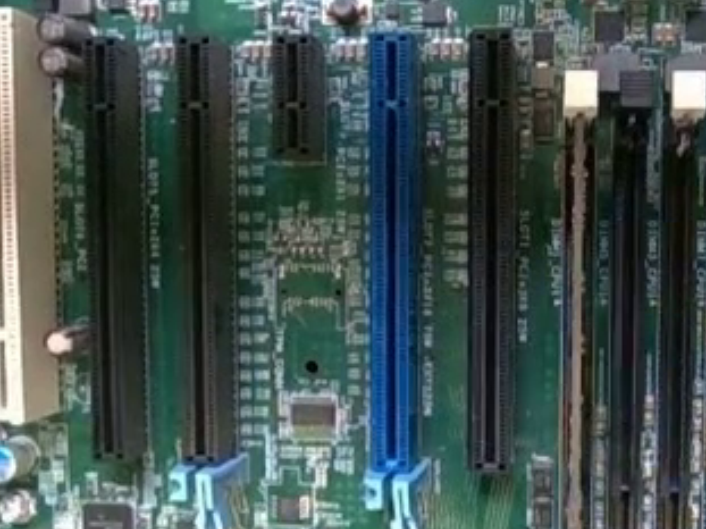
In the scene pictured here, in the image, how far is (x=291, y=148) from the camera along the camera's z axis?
7.46 inches

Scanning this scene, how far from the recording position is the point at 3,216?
0.646 feet

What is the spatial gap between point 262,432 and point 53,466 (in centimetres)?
4.9

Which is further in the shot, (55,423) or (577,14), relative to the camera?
(55,423)

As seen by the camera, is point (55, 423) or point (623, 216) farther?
point (55, 423)

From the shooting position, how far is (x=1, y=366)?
0.653 ft

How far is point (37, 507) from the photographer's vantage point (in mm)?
214

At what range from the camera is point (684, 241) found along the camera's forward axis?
177 mm

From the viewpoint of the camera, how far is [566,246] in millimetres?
184

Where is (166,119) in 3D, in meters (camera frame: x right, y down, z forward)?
(-0.040, -0.031, 0.205)

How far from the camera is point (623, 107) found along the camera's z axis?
16.4 cm

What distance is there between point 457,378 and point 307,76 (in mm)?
71

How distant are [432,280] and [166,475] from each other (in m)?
0.07

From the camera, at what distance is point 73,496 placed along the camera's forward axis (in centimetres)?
21.2

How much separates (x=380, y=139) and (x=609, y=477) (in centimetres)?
8.5

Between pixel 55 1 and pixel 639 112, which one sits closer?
pixel 639 112

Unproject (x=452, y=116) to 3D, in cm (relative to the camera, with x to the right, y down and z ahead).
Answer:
(2.2, -3.1, 19.1)
